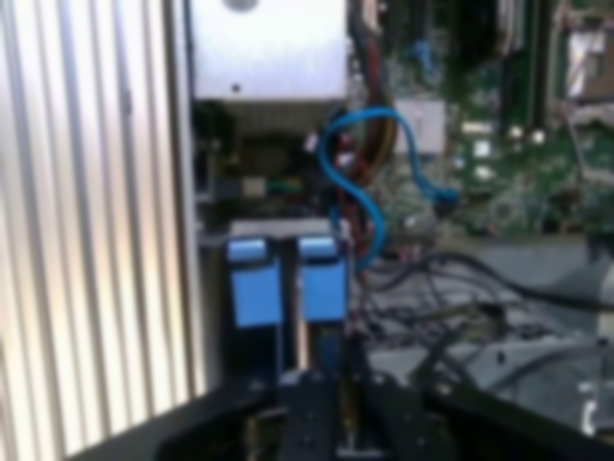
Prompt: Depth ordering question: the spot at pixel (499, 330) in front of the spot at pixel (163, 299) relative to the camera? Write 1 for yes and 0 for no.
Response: 1

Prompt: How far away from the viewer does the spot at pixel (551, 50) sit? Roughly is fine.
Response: 31 cm

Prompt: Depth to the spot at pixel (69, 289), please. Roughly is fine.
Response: 31 cm

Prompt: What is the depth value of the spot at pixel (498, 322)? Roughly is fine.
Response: 28 cm

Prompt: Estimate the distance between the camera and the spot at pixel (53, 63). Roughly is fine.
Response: 28 cm

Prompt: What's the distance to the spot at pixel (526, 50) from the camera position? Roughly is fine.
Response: 29 cm

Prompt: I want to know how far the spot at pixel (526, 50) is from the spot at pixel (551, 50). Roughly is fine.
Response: 4 cm

